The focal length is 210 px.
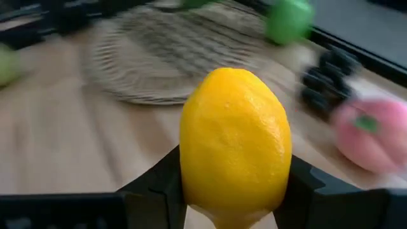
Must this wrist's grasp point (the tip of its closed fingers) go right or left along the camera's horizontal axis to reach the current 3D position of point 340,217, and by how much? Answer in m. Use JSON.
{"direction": "right", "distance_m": 0.021}

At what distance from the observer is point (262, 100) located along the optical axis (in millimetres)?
77

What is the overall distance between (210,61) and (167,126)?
0.145 meters

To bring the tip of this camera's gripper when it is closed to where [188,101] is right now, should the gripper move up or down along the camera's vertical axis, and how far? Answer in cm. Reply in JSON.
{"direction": "up", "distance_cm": 2.4}

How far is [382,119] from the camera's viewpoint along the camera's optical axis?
190 millimetres

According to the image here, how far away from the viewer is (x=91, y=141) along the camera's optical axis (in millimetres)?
283

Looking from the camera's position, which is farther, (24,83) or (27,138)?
(24,83)

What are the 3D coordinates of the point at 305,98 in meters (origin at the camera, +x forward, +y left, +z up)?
(0.275, -0.132, 0.021)

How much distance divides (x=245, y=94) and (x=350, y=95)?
260 millimetres

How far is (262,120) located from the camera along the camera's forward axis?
0.072m

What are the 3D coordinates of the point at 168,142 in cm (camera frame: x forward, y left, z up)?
(27.2, 5.1, -3.7)

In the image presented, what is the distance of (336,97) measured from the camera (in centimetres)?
26.3

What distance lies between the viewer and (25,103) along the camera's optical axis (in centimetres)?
33.9

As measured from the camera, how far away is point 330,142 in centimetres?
25.6

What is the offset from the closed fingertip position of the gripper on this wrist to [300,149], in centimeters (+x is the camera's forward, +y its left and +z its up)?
(14.5, -10.5, -2.5)

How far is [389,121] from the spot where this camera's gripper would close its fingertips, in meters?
0.176

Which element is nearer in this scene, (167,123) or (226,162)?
(226,162)

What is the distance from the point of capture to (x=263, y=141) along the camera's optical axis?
0.071 metres

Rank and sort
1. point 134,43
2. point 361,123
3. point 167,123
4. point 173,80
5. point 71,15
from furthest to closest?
1. point 71,15
2. point 134,43
3. point 173,80
4. point 167,123
5. point 361,123

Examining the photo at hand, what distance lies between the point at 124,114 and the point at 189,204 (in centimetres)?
25.7

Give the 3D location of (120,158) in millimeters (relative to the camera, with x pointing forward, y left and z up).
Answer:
(263, 111, -56)

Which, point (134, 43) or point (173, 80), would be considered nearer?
point (173, 80)

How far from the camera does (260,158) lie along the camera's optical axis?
0.231 feet

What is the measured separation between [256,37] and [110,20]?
1.134 feet

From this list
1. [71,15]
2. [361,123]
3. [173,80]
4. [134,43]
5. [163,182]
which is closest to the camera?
[163,182]

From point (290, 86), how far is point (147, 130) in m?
0.225

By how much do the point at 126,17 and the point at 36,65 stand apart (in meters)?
0.215
